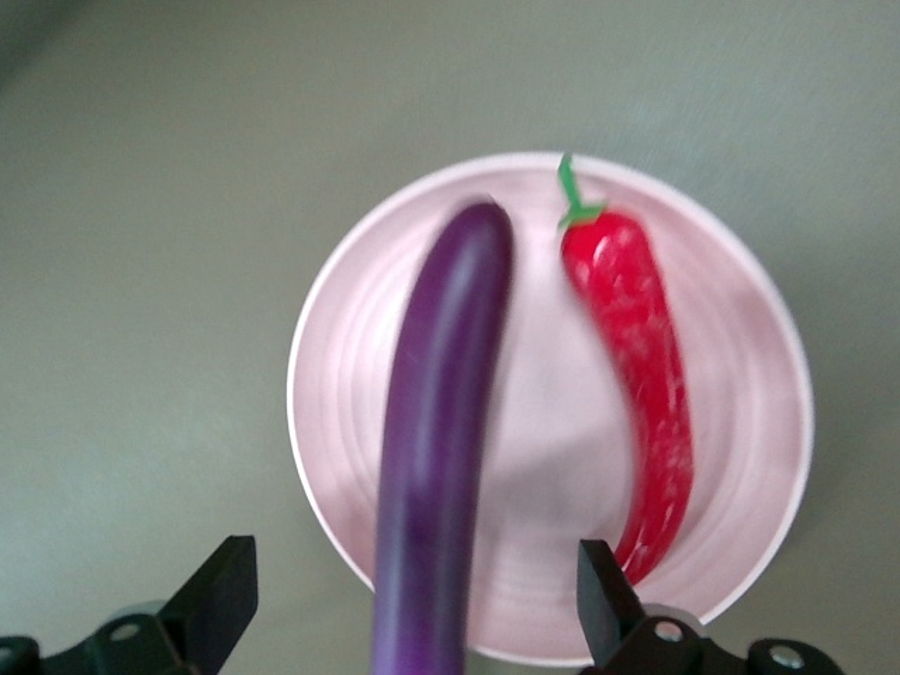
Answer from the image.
<question>gripper pushed 0.017 metres where it points... still short of the eggplant at pixel column 452, row 329?
A: No
B: Yes</question>
<answer>B</answer>
<question>lateral delta fingertips to the plate at pixel column 557, row 453
A: right 0.05 metres
B: left 0.05 metres</question>
<answer>A</answer>
<question>Is the plate at pixel column 557, row 453 beyond where the jaws end up after a 0.03 metres advance along their pointing direction?
A: No
B: Yes</question>
<answer>B</answer>
<question>How far must the arm move sideways so the gripper is aligned with the eggplant at pixel column 452, row 329? A rough figure will do.</question>
<answer>right 0.01 metres</answer>
